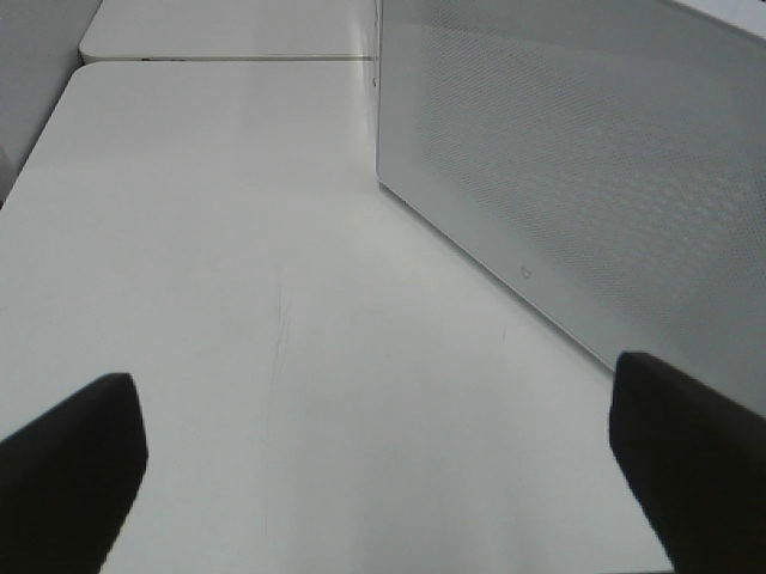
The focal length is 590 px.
Operator: Figure out whether the microwave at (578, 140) lies left or right of the hand.
Robot: right
Operator: Forward gap along the approach axis between gripper tips and the microwave (inches)?
Robot: 10.0
Operator: camera image wise should i go up or down to be aiming at the microwave
Robot: up
